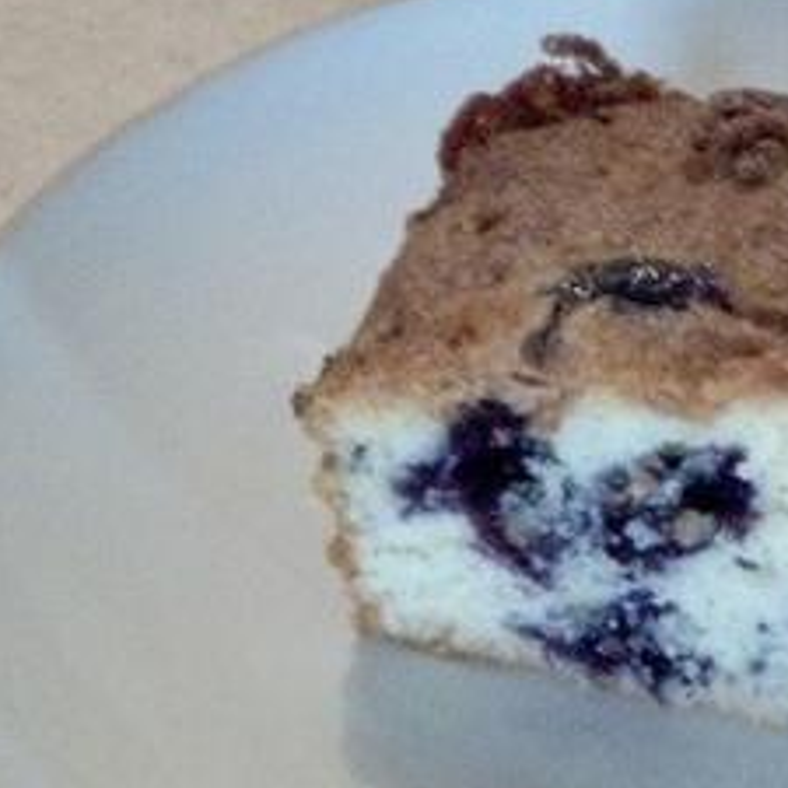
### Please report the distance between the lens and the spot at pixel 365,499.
341 millimeters, roughly.

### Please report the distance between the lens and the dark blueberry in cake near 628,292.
330 millimeters, roughly.

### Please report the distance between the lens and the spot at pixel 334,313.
377 millimeters, roughly.

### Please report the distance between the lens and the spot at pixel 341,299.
378 millimeters, roughly.

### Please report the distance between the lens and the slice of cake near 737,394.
323 millimeters, roughly.

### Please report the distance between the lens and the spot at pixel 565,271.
333 millimeters, roughly.

